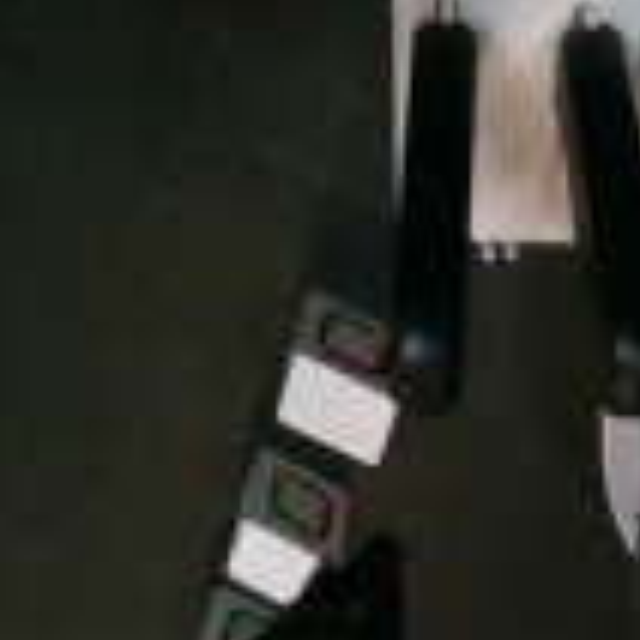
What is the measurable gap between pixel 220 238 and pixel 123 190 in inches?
1.23

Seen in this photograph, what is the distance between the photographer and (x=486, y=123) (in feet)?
0.623

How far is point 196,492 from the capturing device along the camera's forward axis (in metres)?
0.354

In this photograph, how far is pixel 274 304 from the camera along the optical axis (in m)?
0.321

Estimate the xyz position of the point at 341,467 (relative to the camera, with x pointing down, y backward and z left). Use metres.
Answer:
(0.040, -0.342, -0.008)

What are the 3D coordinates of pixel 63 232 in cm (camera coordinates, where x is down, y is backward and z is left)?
(-2.0, -32.3, 8.0)

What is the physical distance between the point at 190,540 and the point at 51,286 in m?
0.086

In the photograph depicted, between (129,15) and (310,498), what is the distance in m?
0.133

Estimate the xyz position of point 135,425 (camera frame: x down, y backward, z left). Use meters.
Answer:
(0.029, -0.346, 0.064)

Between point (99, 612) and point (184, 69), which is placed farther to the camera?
point (99, 612)

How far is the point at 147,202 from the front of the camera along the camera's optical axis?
1.033 feet

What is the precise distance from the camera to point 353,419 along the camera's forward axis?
305 mm

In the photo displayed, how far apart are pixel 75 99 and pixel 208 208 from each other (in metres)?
0.045

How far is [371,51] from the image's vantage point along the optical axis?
285 millimetres

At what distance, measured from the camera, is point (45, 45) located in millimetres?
301

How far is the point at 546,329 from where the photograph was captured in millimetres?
310

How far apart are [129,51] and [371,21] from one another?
0.072m

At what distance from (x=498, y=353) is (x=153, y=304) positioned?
115mm

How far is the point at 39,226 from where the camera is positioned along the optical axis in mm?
323
